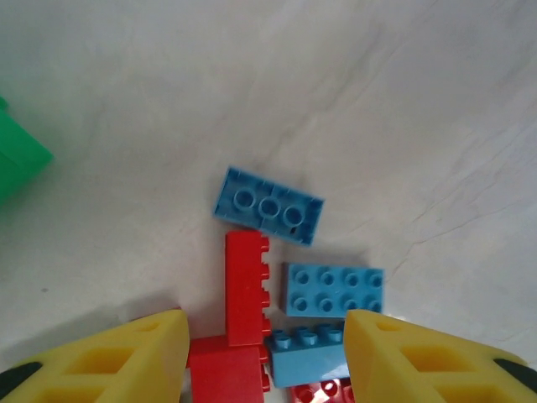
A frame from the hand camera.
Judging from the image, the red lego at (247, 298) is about six centimetres long.
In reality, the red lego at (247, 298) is two centimetres wide.
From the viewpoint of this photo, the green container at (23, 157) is seventeen centimetres away.
